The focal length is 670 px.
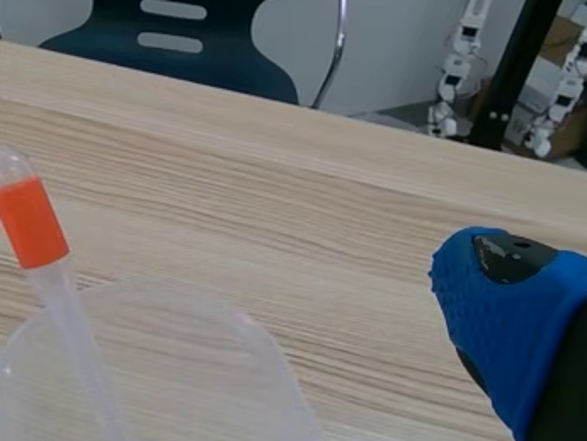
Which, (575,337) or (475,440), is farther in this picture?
(475,440)

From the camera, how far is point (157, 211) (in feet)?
1.156

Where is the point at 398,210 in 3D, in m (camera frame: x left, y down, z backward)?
(-0.061, -0.006, -0.397)

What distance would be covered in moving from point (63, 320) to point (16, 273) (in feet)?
0.496

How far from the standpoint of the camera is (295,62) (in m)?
1.546

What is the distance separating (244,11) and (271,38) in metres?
0.410

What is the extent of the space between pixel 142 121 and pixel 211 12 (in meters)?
0.728

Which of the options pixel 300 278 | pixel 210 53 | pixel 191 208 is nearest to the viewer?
pixel 300 278

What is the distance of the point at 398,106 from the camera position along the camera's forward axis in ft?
6.108

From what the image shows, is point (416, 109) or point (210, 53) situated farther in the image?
point (416, 109)

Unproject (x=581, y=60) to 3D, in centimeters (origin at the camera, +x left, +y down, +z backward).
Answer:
(-68.9, -38.5, -166.8)

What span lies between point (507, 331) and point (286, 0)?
1424mm

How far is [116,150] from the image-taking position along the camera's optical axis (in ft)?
1.265

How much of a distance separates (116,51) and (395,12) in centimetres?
81.4

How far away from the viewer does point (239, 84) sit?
1.062 metres

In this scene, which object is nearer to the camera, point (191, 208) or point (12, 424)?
point (12, 424)

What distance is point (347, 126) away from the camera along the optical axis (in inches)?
17.97

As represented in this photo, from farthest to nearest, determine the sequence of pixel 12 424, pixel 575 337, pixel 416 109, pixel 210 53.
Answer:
pixel 416 109
pixel 210 53
pixel 12 424
pixel 575 337

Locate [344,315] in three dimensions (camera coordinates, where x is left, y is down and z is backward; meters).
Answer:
(-0.024, 0.046, -0.323)

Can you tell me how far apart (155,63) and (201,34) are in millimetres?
105

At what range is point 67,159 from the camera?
0.370 m

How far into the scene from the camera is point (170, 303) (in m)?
0.184

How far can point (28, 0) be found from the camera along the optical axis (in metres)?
1.105
